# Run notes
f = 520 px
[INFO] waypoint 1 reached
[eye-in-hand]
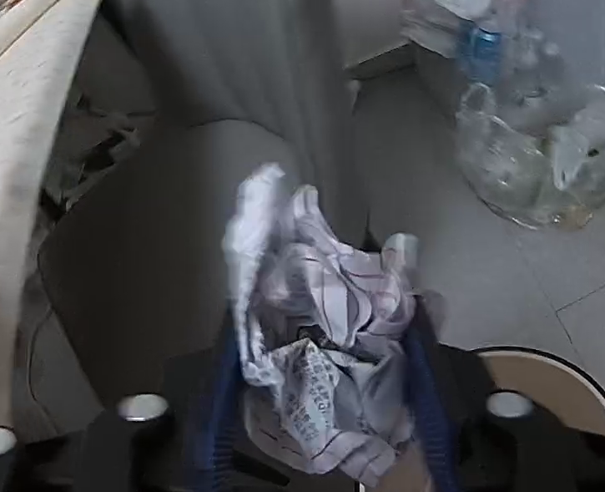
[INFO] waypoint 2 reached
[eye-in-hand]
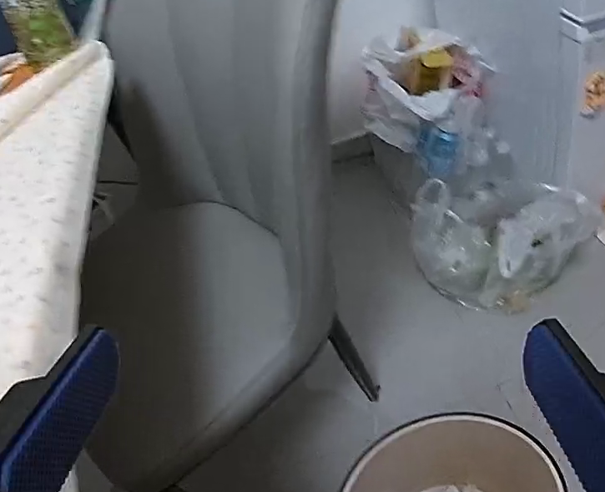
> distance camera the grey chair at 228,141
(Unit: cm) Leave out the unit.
72.2
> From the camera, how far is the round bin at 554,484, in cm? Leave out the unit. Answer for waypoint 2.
44.7
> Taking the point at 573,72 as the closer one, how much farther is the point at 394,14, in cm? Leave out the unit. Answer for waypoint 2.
40.3
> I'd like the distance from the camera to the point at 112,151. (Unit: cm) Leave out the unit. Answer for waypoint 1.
120.3
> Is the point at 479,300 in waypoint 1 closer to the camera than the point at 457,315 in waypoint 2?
yes
